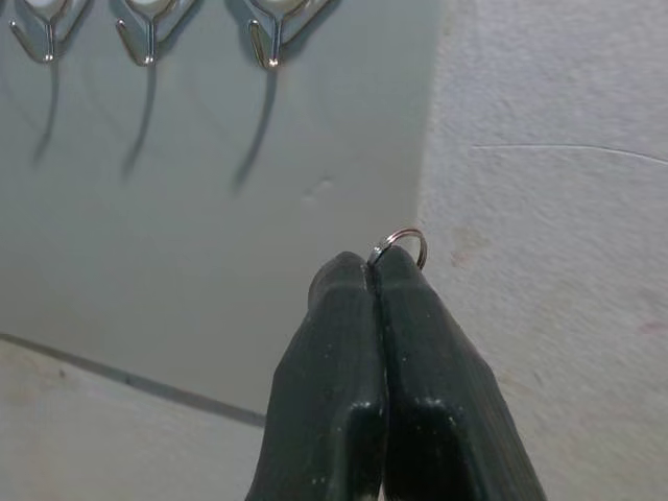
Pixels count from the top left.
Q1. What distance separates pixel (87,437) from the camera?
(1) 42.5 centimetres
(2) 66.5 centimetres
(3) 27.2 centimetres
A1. 3

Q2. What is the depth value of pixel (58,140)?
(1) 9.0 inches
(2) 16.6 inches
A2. 1

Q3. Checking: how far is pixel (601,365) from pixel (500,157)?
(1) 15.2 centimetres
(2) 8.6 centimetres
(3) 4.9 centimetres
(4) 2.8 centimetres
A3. 2

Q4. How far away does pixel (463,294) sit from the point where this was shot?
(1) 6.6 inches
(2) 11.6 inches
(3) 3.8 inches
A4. 1

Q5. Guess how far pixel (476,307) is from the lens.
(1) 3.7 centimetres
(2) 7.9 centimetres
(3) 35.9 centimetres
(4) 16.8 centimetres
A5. 4

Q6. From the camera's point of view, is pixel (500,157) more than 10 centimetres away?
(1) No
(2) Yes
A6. 2

